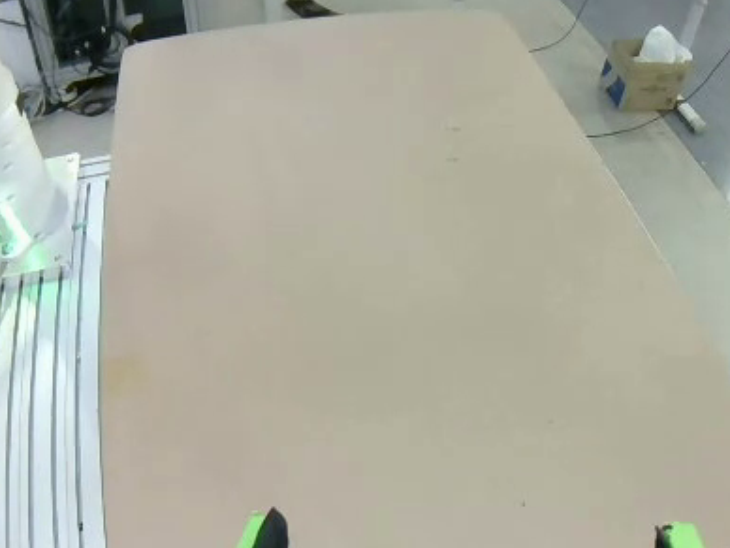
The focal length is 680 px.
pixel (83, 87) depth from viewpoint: 236.6cm
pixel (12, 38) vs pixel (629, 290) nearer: Pixel (629, 290)
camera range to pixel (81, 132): 223.4cm
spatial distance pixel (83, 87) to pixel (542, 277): 222.0cm
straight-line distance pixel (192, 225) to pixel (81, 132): 177.0cm
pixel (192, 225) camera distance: 73.1cm
